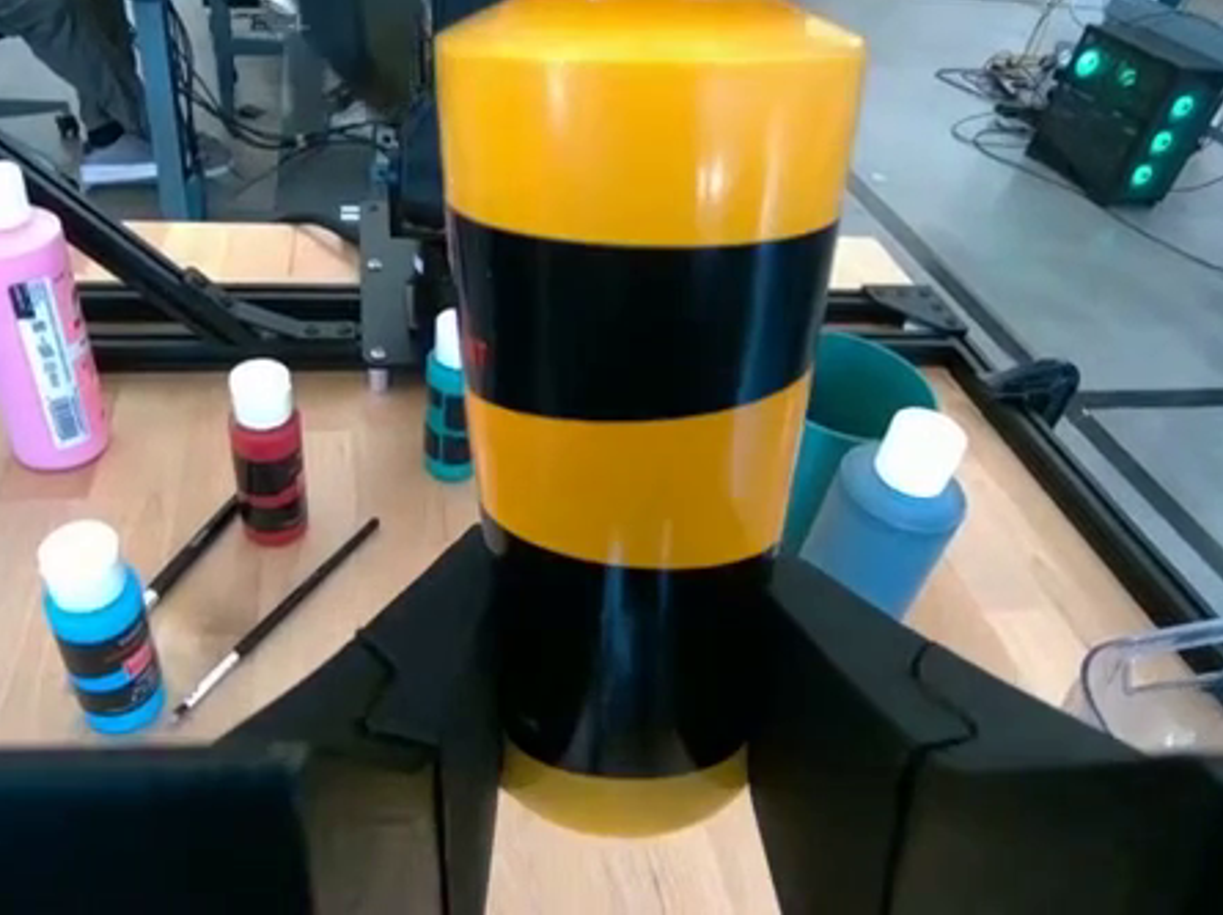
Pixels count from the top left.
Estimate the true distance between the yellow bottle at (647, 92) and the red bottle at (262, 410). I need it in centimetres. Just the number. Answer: 37.4
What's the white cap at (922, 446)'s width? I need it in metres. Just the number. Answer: 0.029
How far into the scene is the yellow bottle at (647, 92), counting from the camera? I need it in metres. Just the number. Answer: 0.062
